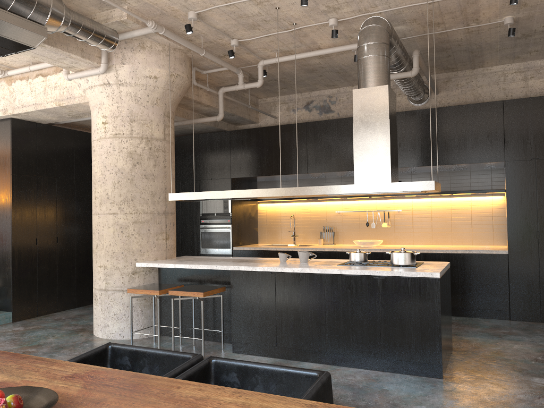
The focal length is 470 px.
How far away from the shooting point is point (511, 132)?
6.44m

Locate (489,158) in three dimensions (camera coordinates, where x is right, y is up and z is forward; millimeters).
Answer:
(3022, 632, 6560)

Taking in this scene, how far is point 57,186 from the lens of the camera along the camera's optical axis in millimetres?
7658

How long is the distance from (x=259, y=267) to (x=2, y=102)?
473cm

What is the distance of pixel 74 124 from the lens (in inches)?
326

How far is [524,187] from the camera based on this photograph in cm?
637

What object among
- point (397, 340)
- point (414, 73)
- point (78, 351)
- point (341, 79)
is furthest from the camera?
point (341, 79)

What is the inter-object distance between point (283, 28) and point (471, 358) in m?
4.30

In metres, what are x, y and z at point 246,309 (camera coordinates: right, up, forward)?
(-0.28, -1.13, 5.06)

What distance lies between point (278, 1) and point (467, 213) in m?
4.62

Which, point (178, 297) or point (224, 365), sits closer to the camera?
point (224, 365)

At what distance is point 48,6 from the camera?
162 inches

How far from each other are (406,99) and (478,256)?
297 centimetres

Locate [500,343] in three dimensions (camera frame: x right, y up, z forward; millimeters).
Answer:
(2578, -1572, 5311)

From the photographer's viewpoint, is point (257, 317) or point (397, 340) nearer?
point (397, 340)

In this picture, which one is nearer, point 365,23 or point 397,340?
point 397,340

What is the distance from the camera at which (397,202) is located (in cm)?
808

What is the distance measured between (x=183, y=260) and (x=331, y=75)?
402cm

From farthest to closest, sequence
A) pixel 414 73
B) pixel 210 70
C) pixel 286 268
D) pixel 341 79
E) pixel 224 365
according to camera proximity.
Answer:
1. pixel 341 79
2. pixel 210 70
3. pixel 414 73
4. pixel 286 268
5. pixel 224 365

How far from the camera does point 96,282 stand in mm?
5987

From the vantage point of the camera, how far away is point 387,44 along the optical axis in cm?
488

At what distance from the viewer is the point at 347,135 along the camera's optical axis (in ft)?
24.4

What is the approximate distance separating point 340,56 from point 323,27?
113cm
